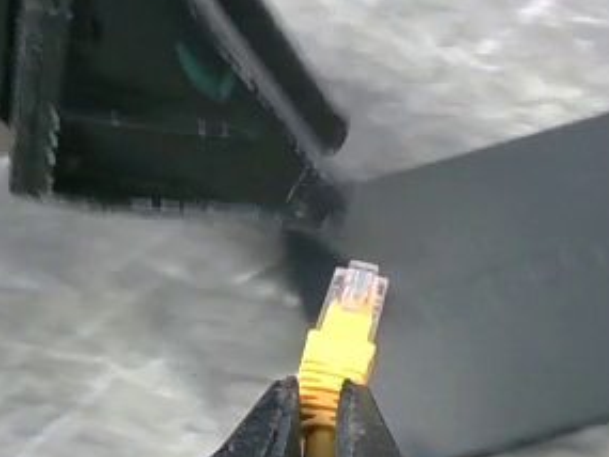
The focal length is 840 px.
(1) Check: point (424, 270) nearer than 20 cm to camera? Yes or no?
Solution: No
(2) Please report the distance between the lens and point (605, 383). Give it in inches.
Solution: 9.9 in
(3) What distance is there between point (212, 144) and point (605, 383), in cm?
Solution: 13.8 cm
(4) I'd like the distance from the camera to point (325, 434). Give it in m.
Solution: 0.126 m
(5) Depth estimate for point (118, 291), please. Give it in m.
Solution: 0.316 m
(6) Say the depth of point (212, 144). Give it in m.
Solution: 0.222 m
